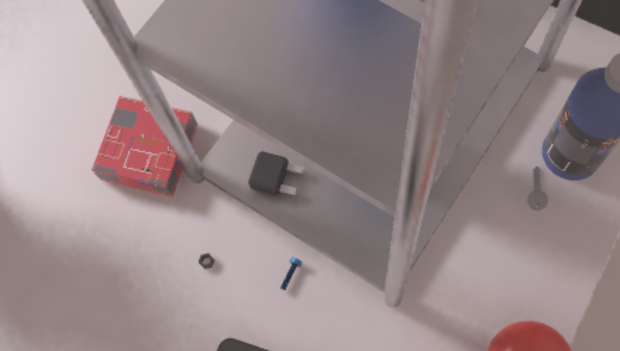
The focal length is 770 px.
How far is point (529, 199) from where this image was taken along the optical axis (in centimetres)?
72.5

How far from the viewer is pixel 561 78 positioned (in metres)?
0.772

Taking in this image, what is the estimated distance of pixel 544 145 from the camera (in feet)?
2.409

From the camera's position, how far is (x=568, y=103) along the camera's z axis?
650 millimetres

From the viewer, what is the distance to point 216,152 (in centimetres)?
75.2

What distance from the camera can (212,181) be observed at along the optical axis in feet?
2.434
